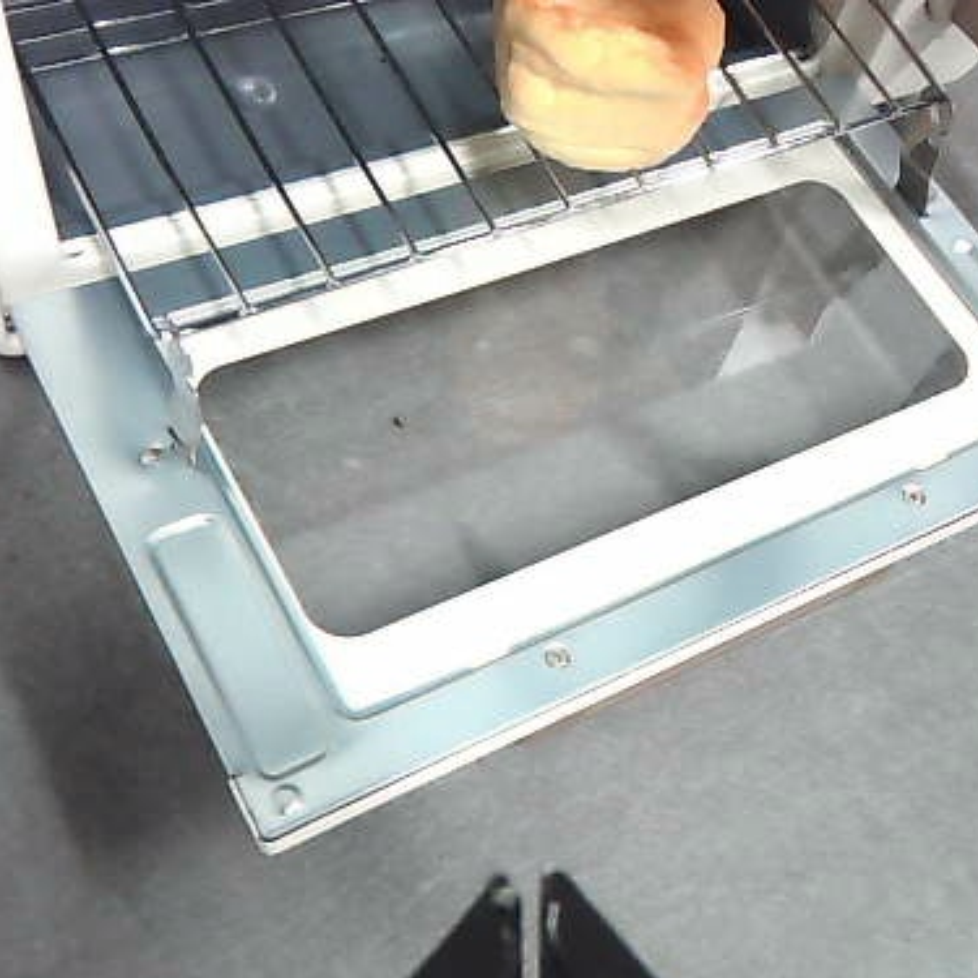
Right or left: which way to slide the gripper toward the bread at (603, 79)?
Right

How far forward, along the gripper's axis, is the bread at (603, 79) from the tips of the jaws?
9.3 in

